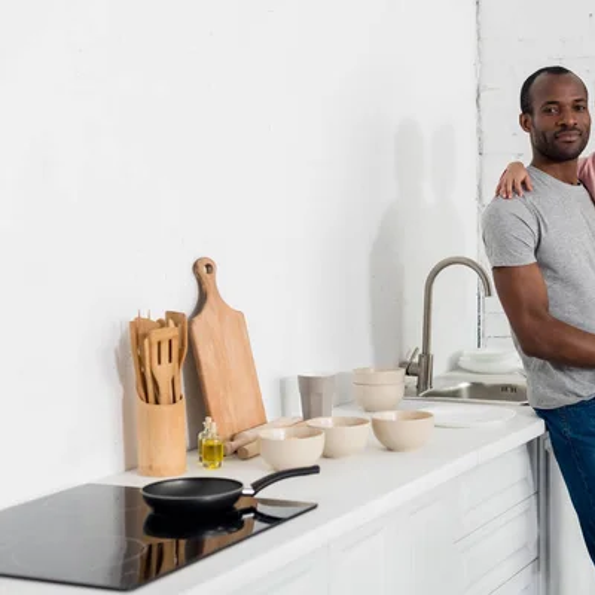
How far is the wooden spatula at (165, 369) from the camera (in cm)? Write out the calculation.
Edge pixels: (161, 327), (165, 405)
Actual size ≈ 14.7 cm
Size in the image = √((165 - 161)² + (405 - 327)²) = 78 px
Focal length ≈ 1100 px
Depth = focal length × actual size / size in the image = 1100 × 14.7 / 78 = 207.3 cm
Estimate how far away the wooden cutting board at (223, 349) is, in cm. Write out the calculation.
Edge pixels: (201, 257), (239, 433)
Actual size ≈ 38.2 cm
Size in the image = √((239 - 201)² + (433 - 257)²) = 180 px
Depth = focal length × actual size / size in the image = 1100 × 38.2 / 180 = 233.4 cm
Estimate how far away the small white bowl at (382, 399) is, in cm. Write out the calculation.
Edge pixels: (355, 398), (404, 396)
Actual size ≈ 12.2 cm
Size in the image = √((404 - 355)² + (398 - 396)²) = 49 px
Depth = focal length × actual size / size in the image = 1100 × 12.2 / 49 = 273.9 cm
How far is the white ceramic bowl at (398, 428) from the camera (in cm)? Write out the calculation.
Edge pixels: (371, 426), (434, 426)
Actual size ≈ 13.3 cm
Size in the image = 434 - 371 = 63 px
Depth = focal length × actual size / size in the image = 1100 × 13.3 / 63 = 232.2 cm
